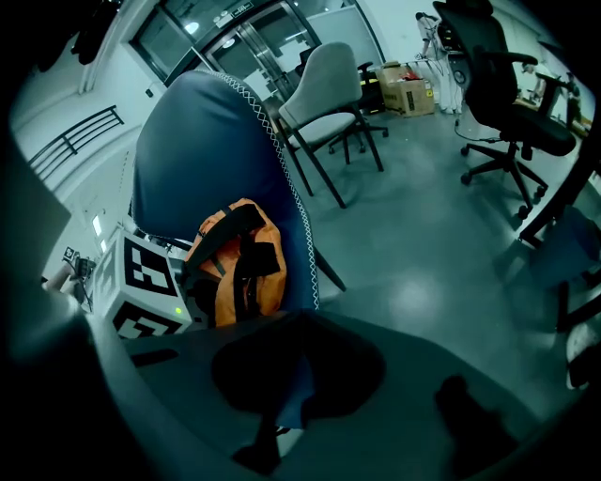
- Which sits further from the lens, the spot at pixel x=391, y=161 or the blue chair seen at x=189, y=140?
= spot at pixel x=391, y=161
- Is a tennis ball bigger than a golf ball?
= Yes, a tennis ball is bigger than a golf ball.
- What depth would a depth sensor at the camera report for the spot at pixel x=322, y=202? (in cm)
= 96.7
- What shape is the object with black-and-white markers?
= It is shaped like a cube.
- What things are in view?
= Chairs, an orange and black bag, a marker cube, a cardboard box, glass doors
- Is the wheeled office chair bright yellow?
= No, the wheeled office chair is black.
